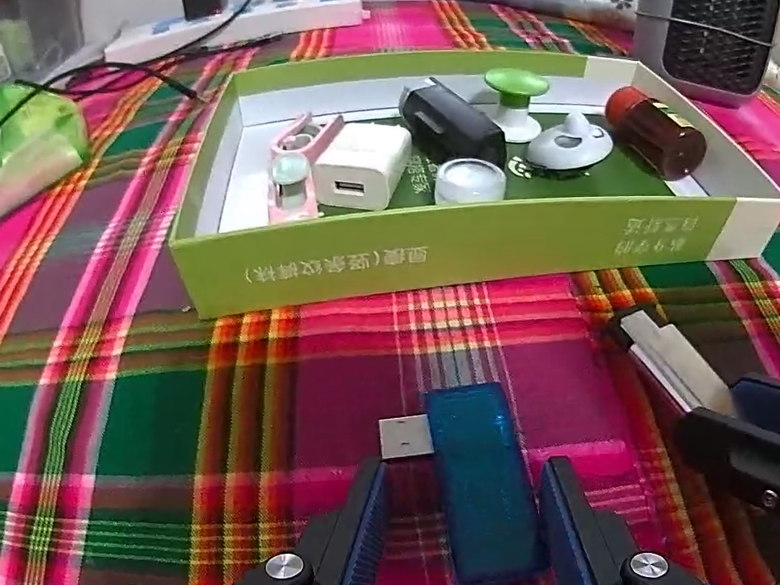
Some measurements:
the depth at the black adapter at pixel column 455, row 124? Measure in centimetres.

Roughly 19.7 cm

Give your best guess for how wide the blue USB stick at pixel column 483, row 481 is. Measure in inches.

Roughly 0.9 in

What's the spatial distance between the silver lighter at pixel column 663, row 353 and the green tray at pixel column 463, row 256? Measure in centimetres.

Roughly 7.1 cm

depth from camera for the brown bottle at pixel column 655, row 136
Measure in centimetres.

Roughly 21.4 cm

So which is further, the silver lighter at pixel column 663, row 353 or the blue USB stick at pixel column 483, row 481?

The silver lighter

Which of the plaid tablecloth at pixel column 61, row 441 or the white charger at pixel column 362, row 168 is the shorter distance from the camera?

The plaid tablecloth

